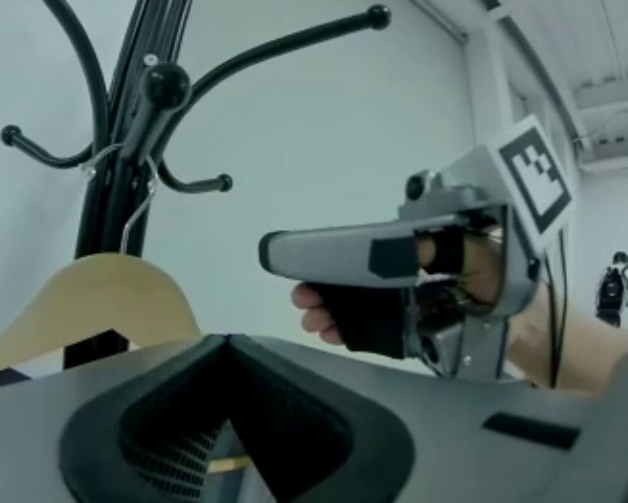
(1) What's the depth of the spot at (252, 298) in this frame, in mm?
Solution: 703 millimetres.
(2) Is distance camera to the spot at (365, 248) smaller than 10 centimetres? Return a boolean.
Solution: False
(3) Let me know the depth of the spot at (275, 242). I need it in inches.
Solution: 6.4 inches.
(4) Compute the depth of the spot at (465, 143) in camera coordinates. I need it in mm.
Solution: 1378 millimetres.
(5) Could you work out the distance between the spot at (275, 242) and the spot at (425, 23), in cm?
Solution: 161.9 centimetres.
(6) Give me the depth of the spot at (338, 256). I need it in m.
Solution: 0.155 metres.
